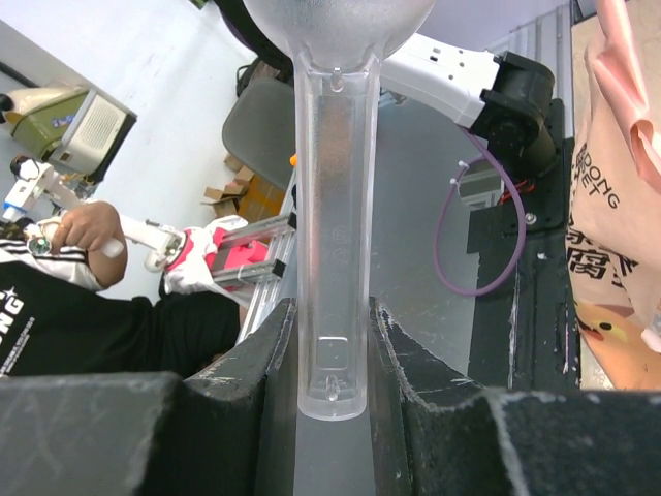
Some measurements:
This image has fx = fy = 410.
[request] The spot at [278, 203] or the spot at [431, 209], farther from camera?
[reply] The spot at [278, 203]
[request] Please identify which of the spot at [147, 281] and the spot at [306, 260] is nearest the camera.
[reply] The spot at [306, 260]
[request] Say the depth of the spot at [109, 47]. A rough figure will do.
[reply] 82 inches
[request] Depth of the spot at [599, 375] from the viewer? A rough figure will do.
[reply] 15 inches
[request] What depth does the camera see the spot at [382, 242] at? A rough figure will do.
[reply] 25 inches
